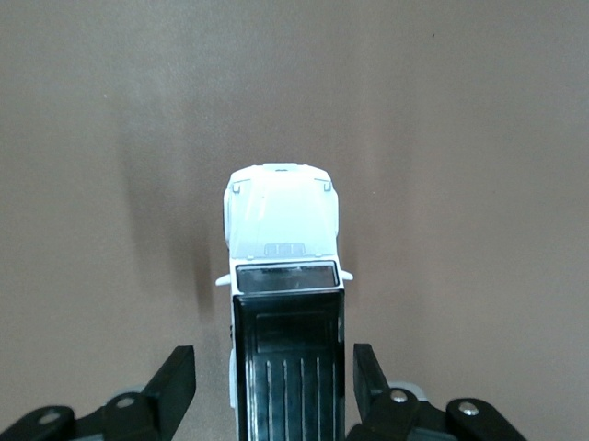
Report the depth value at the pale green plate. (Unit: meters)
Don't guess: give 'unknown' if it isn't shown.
unknown
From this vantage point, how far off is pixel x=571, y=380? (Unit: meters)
~0.212 m
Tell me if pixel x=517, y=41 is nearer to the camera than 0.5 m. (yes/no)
yes
